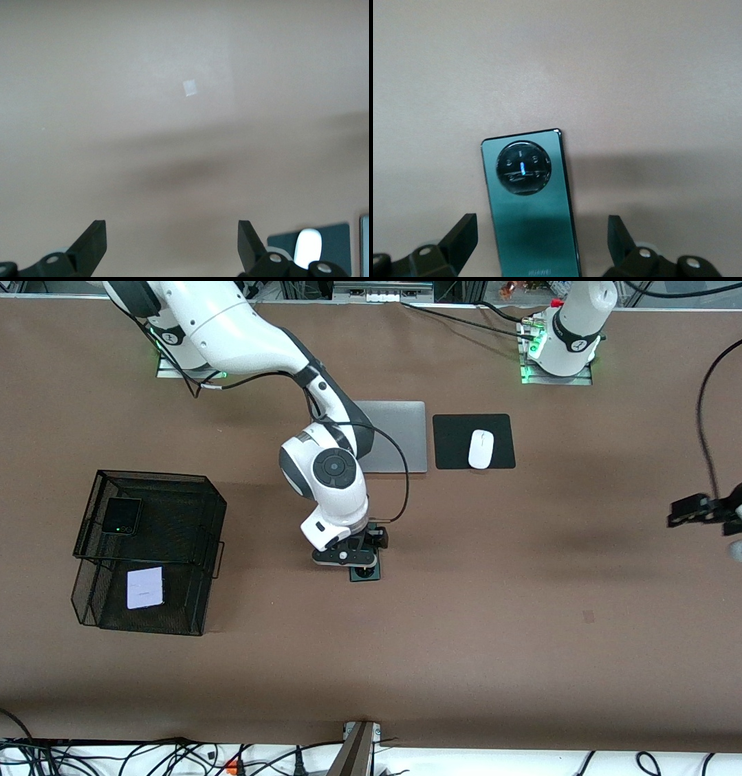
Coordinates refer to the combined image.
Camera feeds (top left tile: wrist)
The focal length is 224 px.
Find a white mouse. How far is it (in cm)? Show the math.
Location: (309, 245)
Opposite edges: (295, 246), (321, 250)
Size in the image = √((321 - 295)² + (250 - 246)²) = 26 px
Actual size ≈ 6.3 cm
Depth = focal length · actual size / size in the image = 224 · 6.3 / 26 = 54.3 cm
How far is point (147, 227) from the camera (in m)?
0.530
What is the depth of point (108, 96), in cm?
47.0
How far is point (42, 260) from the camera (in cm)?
10.4
